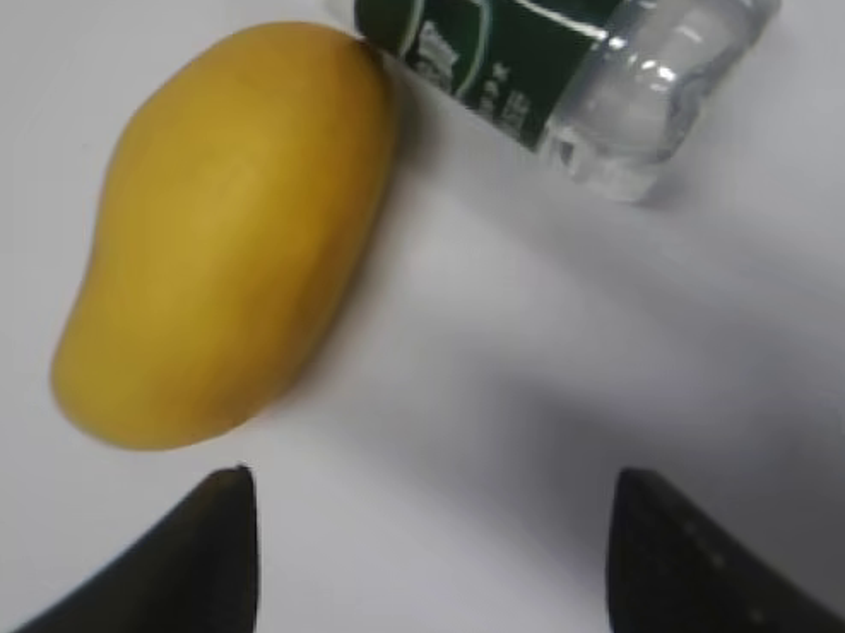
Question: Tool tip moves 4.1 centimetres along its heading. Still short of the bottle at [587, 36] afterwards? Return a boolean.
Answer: true

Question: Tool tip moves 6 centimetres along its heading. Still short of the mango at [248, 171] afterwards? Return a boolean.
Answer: true

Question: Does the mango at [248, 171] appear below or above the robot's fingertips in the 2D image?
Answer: above

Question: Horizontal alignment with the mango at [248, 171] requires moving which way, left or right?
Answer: left

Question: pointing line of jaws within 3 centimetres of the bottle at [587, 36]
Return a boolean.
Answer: false

